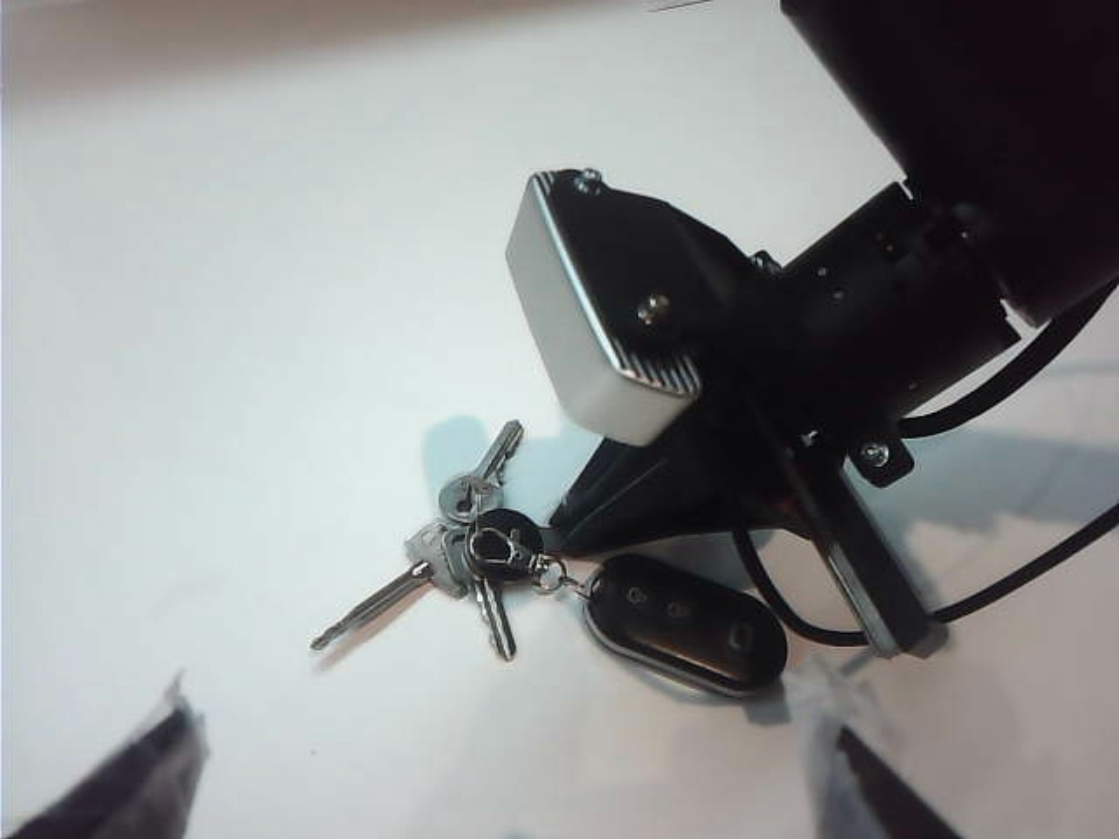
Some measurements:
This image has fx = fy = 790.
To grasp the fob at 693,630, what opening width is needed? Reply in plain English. The width of the fob at 693,630 is 3.5 centimetres.
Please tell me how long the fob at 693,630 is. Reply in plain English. The longest side of the fob at 693,630 is approximately 6.8 centimetres.
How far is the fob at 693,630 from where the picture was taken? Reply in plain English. The fob at 693,630 appears at a camera distance of 26.2 centimetres.
